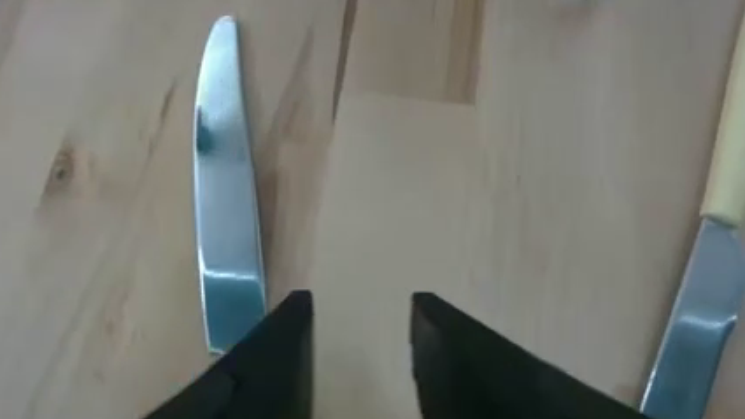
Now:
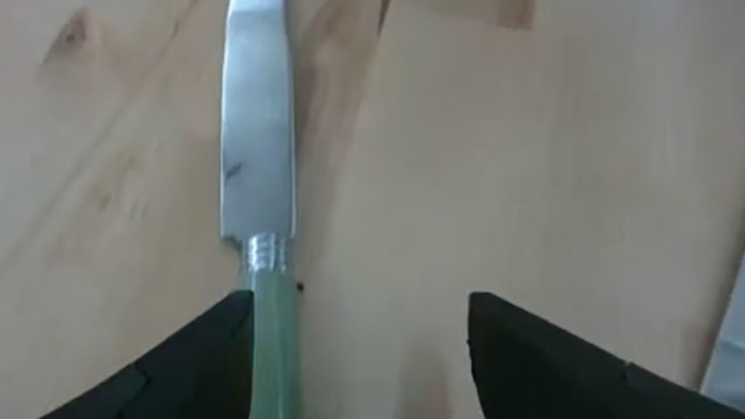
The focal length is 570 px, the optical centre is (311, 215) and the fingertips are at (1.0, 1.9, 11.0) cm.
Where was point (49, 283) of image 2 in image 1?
[75, 407]
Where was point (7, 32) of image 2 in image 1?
[8, 175]
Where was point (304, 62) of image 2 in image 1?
[266, 167]
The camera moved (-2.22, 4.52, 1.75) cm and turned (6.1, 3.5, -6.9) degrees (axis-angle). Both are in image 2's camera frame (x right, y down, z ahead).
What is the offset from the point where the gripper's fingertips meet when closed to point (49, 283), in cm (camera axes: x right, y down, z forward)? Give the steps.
In image 1: (75, 407)
Lens distortion: small
Without the rotation = (75, 407) rotated by (-6.1, -3.5, 6.9) degrees = (-5, 449)
Shift in y = 449 - 283 = 166 px
Pixels from centre = 449 - 215 = 234 px
Depth = (focal length × move down - pixels from centre × move ahead) / shift = (570 × 4.52 - 234 × 1.75) / 166 = (2576.4 - 409.5) / 166 = 2166.9 / 166 = 13.1 cm
Right of the camera = (x - centre x) × depth / focal length = (49 - 311) × 13.1 / 570 = -6.0 cm
Down from the camera = (y - centre y) × depth / focal length = (283 - 215) × 13.1 / 570 = 1.6 cm
From the fingertips = (right, down, depth) - fingertips = (-6.0, 1.6, 13.1) - (1.0, 1.9, 11.0) = (-7.0, -0.3, 2.1) cm
Would the fingertips close on that exact spot? no
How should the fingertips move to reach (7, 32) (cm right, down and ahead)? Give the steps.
In image 1: (8, 175)
Lens distortion: small
Without the rotation = (8, 175) rotated by (-6.1, -3.5, 6.9) degrees = (-33, 196)
Shift in y = 196 - 32 = 164 px
Pixels from centre = 196 - 215 = -19 px
Depth = (focal length × move down - pixels from centre × move ahead) / shift = (570 × 4.52 - (-19) × 1.75) / 164 = (2576.4 - (-33.25)) / 164 = 2609.65 / 164 = 15.9 cm
Right of the camera ≈ -8.6 cm
Down from the camera ≈ -5.2 cm
From the fingertips = (right, down, depth) - fingertips = (-8.6, -5.2, 15.9) - (1.0, 1.9, 11.0) = (-9.6, -7.1, 4.9) cm
Would the fingertips close on that exact spot? no
